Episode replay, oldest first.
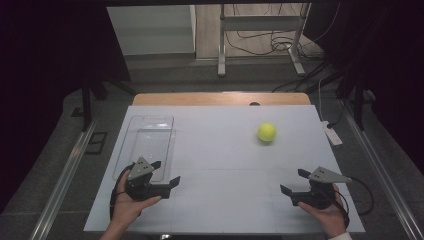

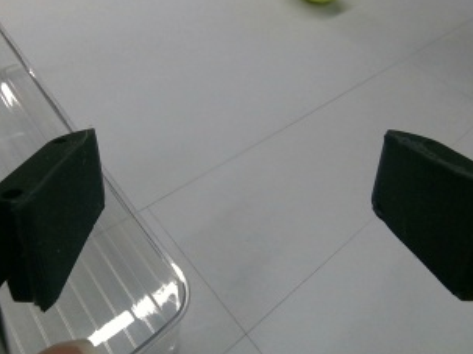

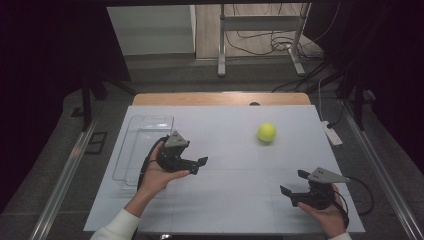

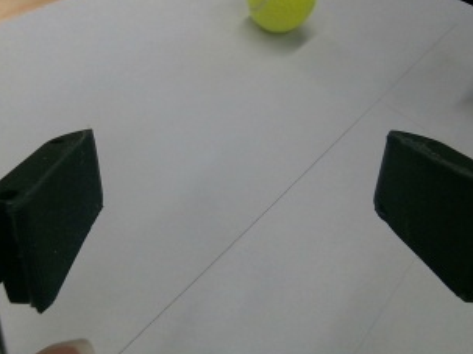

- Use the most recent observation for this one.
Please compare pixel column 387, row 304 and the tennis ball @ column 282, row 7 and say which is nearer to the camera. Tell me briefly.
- Pixel column 387, row 304 is nearer the lens.
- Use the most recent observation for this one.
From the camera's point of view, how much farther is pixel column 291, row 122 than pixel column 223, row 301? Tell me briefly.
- 8.9 centimetres farther.
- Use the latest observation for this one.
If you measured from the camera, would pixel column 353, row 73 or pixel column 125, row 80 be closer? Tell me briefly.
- Pixel column 125, row 80 sits closer.
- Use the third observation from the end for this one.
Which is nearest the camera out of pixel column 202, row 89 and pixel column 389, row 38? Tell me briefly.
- The nearer one is pixel column 202, row 89.
